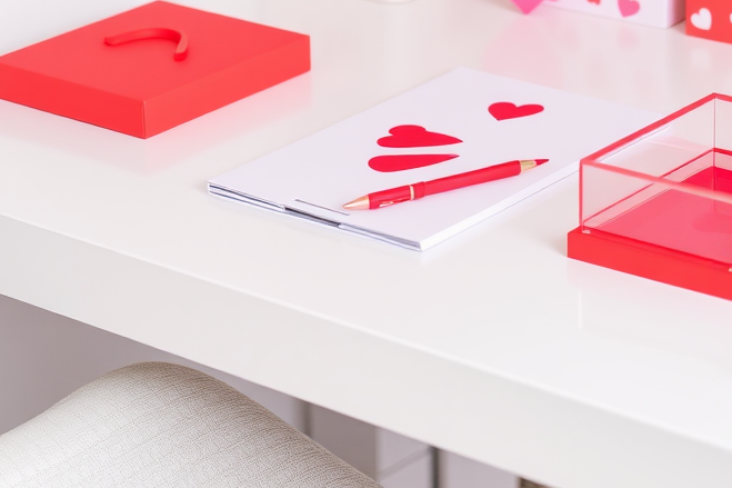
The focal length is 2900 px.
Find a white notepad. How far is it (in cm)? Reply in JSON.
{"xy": [462, 148], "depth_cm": 189.9}
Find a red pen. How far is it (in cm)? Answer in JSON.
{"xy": [439, 186], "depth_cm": 183.4}
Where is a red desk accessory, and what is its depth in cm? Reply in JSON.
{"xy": [723, 195], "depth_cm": 172.6}
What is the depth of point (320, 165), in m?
1.880
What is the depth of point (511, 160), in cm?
187.3
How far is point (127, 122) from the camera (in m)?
1.947
